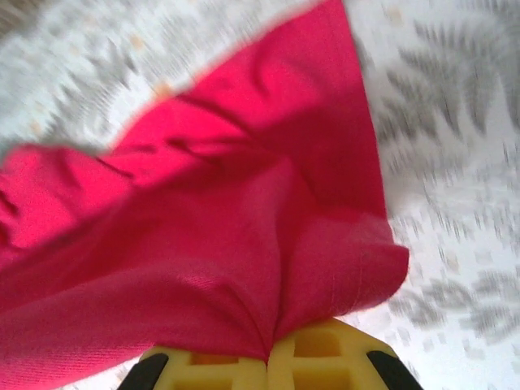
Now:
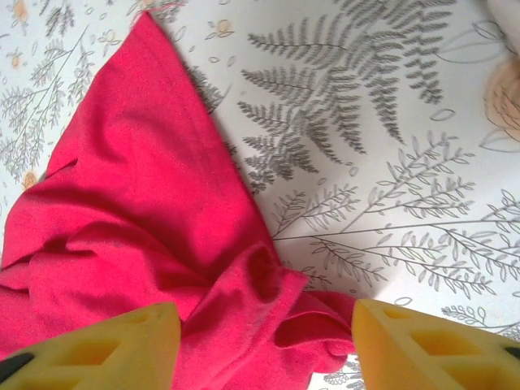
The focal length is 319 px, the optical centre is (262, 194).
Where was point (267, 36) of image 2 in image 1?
[429, 28]
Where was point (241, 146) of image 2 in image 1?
[378, 102]
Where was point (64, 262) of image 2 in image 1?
[184, 157]
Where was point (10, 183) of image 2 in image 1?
[144, 88]
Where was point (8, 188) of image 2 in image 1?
[139, 92]
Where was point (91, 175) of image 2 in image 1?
[234, 95]
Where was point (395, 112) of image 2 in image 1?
out of view
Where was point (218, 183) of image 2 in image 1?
[351, 125]
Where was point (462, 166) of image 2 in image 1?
out of view
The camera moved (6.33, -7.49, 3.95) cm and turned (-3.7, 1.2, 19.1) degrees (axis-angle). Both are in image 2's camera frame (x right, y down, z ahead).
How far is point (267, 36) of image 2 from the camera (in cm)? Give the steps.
Same point in image 1: (429, 28)
Lens distortion: small
With the camera's turn undone = (429, 28) rotated by (3.7, -1.2, -19.1) degrees = (359, -44)
Parallax in x = 359 − 267 = 92 px
Pixels from centre = 359 − 262 = 97 px
Depth = (focal length × move right − pixels from centre × move ahead) / parallax = (319 × 6.33 − 97 × 3.95) / 92 = (2019.27 − 383.15) / 92 = 1636.12 / 92 = 17.8 cm
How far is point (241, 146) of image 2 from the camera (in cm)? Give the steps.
Same point in image 1: (378, 102)
Lens distortion: small
With the camera's turn undone = (378, 102) rotated by (3.7, -1.2, -19.1) degrees = (333, 48)
Parallax in y = 48 − 146 = -98 px
Pixels from centre = 48 − 194 = -146 px
Depth = (focal length × move down − pixels from centre × move ahead) / parallax = (319 × (-7.49) − (-146) × 3.95) / (-98) = (-2389.31 − (-576.7)) / (-98) = -1812.61 / (-98) = 18.5 cm
